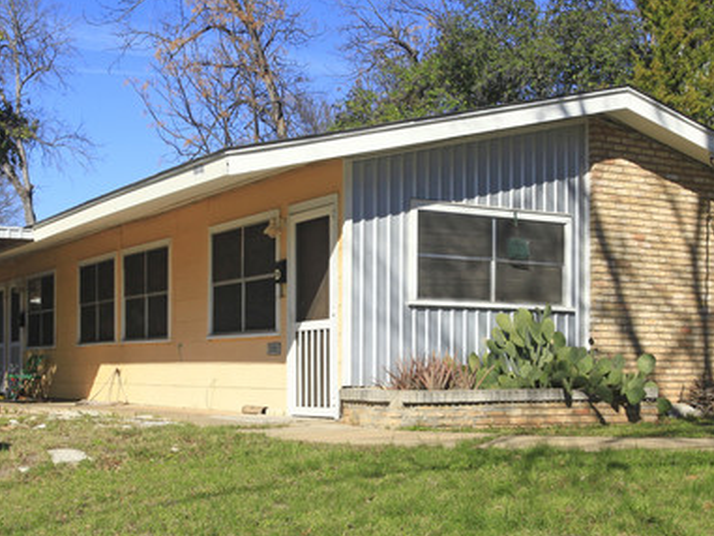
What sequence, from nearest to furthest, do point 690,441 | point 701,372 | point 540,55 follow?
point 690,441
point 701,372
point 540,55

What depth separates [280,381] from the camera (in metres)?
11.2

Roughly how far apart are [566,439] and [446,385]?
163cm

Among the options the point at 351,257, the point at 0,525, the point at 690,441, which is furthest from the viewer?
the point at 351,257

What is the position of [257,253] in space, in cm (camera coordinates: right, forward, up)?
(-119, 1180, 17)

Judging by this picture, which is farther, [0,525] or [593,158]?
[593,158]

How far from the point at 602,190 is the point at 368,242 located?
322cm

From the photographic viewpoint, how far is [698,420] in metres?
10.9

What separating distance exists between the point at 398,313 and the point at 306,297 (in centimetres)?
117

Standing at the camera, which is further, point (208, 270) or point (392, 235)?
point (208, 270)

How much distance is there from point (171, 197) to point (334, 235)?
92.6 inches

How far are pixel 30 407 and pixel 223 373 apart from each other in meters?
3.07

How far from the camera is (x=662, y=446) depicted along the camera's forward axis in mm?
7836

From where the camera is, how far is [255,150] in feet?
31.0

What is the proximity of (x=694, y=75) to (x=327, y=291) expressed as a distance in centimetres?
1119

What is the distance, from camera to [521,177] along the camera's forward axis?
11.2m

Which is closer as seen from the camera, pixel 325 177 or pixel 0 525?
pixel 0 525

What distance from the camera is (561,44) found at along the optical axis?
22.8 meters

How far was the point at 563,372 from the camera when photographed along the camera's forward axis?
32.6 ft

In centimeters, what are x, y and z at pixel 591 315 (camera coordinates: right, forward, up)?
(273, 1142, -56)

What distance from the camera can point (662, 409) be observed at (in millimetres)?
10740

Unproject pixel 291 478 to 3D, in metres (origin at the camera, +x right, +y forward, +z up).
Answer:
(-0.45, 6.74, -1.45)

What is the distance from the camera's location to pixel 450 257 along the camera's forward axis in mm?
10649
